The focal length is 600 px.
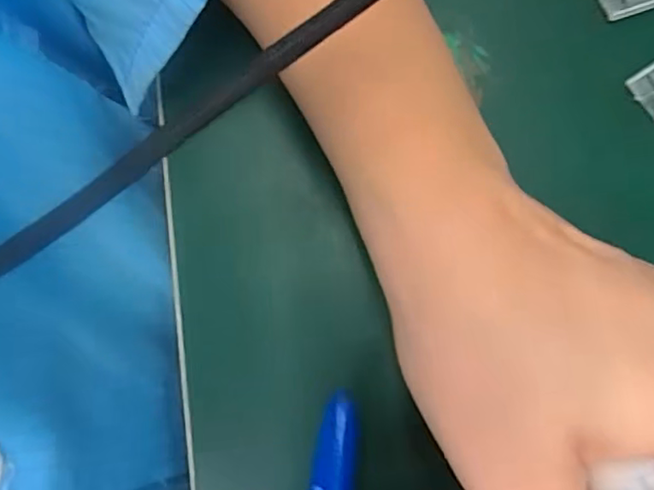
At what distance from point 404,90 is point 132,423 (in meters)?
0.148

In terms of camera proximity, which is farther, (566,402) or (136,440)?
(136,440)

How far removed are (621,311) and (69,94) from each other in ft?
0.537

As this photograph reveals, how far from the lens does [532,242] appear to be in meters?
0.140

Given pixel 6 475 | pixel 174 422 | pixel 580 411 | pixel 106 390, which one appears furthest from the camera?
pixel 174 422

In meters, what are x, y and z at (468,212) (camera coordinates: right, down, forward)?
(0.034, -0.008, 0.140)

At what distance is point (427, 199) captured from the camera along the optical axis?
13.9cm

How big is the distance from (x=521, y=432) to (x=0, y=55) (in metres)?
0.164

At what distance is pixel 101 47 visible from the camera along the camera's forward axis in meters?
0.202

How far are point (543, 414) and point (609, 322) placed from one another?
0.025 m

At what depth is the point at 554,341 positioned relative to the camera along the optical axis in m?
0.126

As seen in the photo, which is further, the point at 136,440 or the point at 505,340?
the point at 136,440

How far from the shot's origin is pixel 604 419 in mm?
121

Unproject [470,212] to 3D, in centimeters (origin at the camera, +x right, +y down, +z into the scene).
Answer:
(3.5, -0.8, 14.0)

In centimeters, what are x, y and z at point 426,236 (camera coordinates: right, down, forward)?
(2.3, -0.2, 13.8)

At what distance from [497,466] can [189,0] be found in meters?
0.144

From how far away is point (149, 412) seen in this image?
0.730 feet

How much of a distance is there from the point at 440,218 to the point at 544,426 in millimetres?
49

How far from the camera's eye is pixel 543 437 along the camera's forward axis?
0.123 metres

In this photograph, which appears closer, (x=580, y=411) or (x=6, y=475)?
(x=580, y=411)

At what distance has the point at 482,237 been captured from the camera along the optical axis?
5.42 inches

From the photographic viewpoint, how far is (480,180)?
14.5 cm

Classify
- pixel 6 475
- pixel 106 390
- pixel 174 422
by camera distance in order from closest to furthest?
pixel 6 475, pixel 106 390, pixel 174 422
